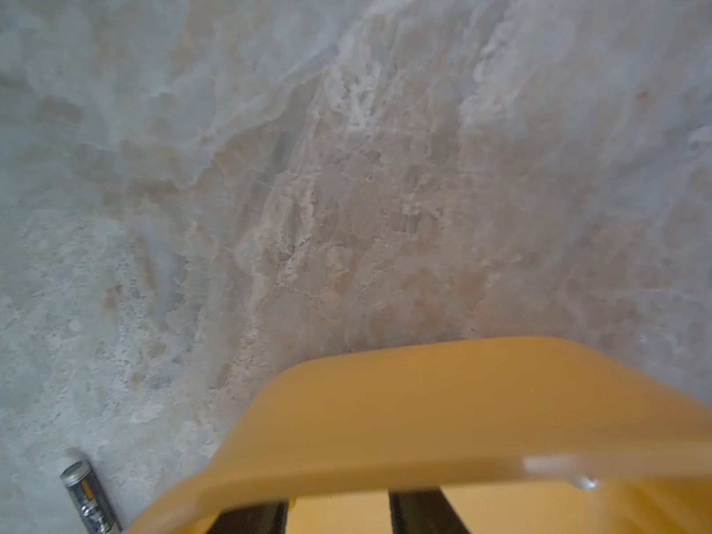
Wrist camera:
What's the camera's distance to the spot at (155, 341)? -> 11.1 cm.
how about the spot at (84, 375), is it farther than 7 cm from the camera
True or false? -> True.
From the camera's viewpoint, is the spot at (350, 228) closer in than the spot at (418, 436)? True or false? -> False.
The spot at (75, 444) farther than the spot at (669, 241) by? -> 2.6 cm.
Tell me how far it is between the spot at (350, 228) and the spot at (418, 436). -> 6.1 cm.
How far back from the lens is the spot at (323, 125)? -> 9.3 cm.
